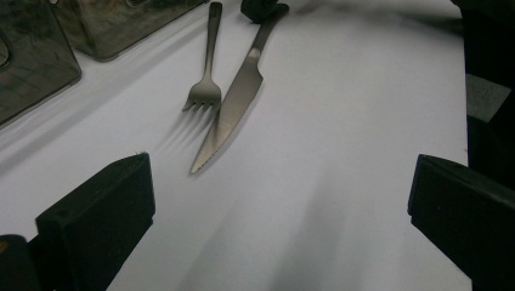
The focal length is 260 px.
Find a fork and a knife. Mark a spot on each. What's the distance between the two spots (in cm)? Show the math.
Fork: pixel (204, 96), depth: about 18.9 cm
Knife: pixel (245, 85), depth: about 20.1 cm
Gap across the image: about 3.1 cm
Depth gap = 20.1 - 18.9 = 1.2 cm
Total distance = sqrt(gap across the image^2 + depth gap^2) = sqrt(3.1^2 + 1.2^2) = 3.3 cm
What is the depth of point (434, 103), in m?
0.220
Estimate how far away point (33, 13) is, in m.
0.144
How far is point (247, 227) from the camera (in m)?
0.136
